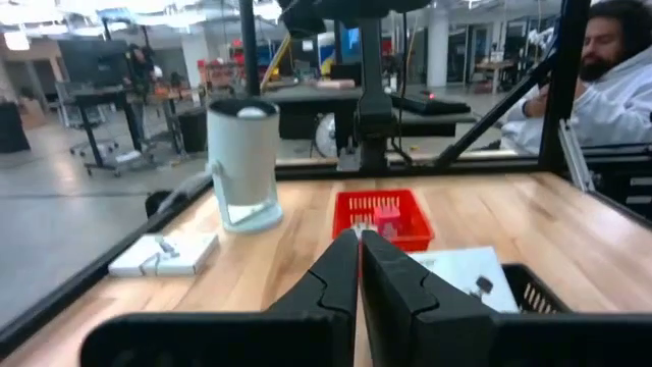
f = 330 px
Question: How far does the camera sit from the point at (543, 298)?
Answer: 0.27m

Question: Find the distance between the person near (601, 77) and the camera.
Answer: 1.27m

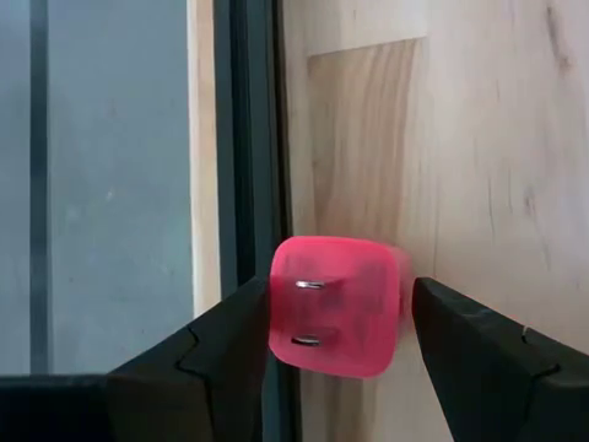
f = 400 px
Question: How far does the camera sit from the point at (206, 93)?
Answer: 0.13m

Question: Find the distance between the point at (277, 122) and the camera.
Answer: 0.14m

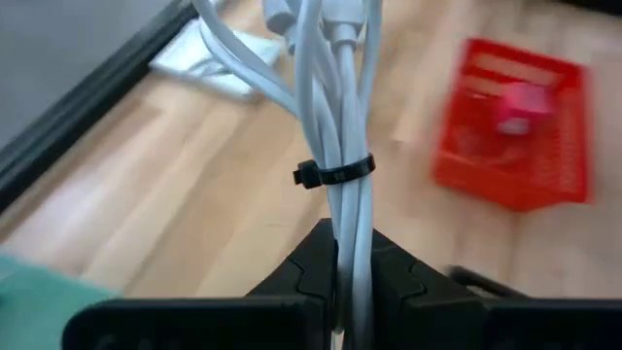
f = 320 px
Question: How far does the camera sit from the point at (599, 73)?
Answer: 0.36m

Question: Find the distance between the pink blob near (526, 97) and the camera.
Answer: 0.28m

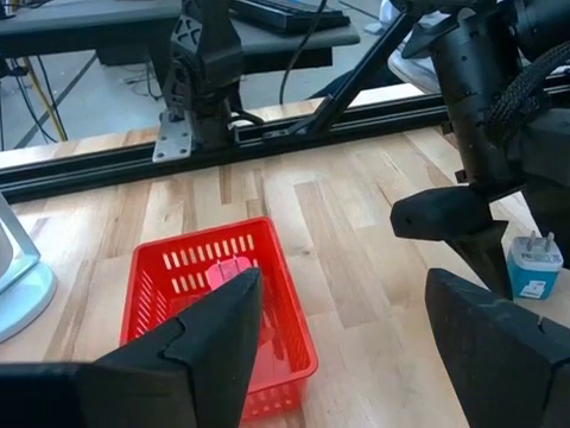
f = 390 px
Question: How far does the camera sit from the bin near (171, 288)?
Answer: 0.33m

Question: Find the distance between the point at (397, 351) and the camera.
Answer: 0.27m

